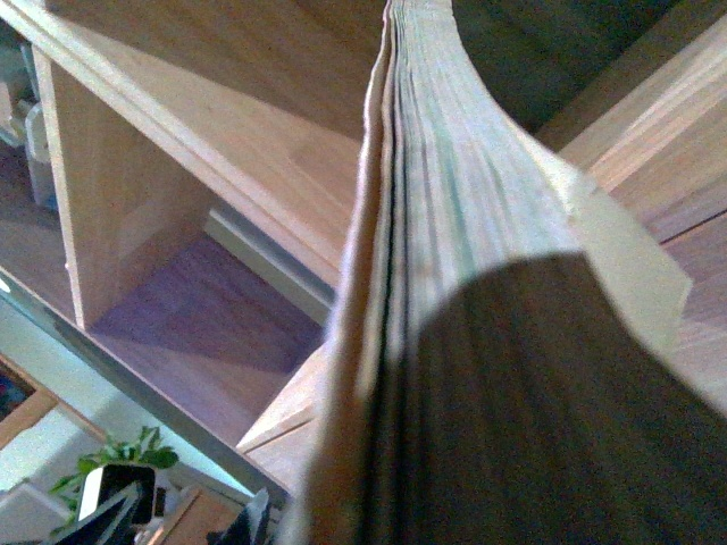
Which has the larger depth value, pixel (24, 93) or pixel (581, 424)?
pixel (24, 93)
What's the distance from my viewpoint to pixel (108, 159) (inches)?
16.7 in
Depth-wise, which is further back, pixel (285, 91) or pixel (588, 447)?
pixel (285, 91)
From the viewpoint of this shot, is pixel (479, 493) under 3.2 in away? Answer yes or no.
yes
Let me know the depth of pixel (116, 275). Measure in inches.
27.4 in
Say how far pixel (116, 275) is from pixel (581, 424). Measure in inches.
29.6 in
